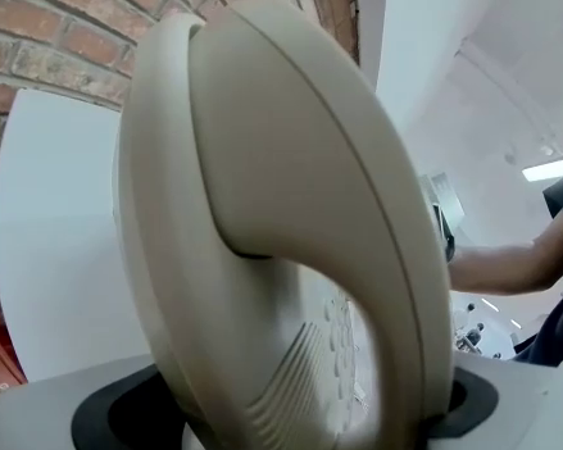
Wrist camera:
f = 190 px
The handset @ 307,183 — depth?
=> about 52 mm
Point 289,178 — depth?
=> about 53 mm
Point 458,221 — depth?
=> about 160 mm
